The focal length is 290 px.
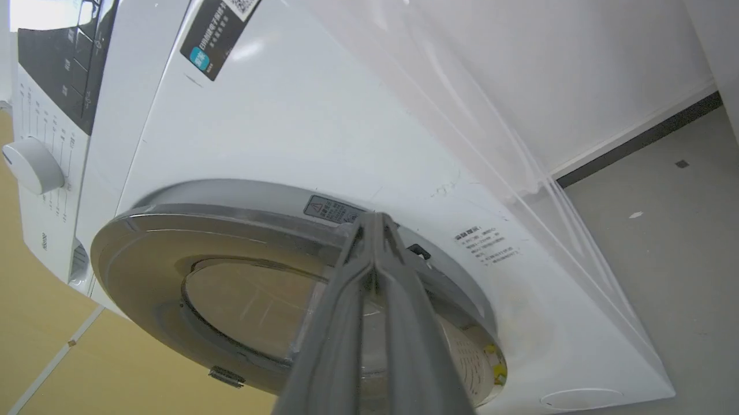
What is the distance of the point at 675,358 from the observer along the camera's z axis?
408 mm

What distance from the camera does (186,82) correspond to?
178mm

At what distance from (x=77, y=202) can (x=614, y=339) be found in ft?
1.936

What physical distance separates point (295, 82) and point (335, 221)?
0.095 metres

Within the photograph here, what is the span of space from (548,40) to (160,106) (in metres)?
0.643

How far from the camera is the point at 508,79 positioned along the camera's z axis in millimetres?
586

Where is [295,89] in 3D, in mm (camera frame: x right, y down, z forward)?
(-43, -67, 167)

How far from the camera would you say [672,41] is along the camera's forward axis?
498 mm

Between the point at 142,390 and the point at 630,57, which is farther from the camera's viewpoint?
the point at 142,390

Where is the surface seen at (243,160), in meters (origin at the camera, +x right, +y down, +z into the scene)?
(-0.092, -0.032, 0.209)

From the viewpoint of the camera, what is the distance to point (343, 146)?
0.186 m

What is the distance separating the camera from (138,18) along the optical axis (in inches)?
6.23

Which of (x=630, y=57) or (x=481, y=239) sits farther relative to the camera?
(x=630, y=57)

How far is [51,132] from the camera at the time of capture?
0.785 ft

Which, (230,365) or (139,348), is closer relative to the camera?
(230,365)

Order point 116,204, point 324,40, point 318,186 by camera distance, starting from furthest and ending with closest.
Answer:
point 116,204 > point 318,186 > point 324,40

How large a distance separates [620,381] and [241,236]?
0.489 meters

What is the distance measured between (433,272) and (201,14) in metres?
0.217

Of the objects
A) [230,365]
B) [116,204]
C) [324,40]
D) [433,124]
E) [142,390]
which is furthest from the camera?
[142,390]

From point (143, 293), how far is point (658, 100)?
0.968m

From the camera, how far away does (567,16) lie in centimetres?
50.0

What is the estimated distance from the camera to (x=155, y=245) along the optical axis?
0.235 metres

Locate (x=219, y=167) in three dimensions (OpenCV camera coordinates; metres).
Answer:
(-0.114, -0.028, 0.217)
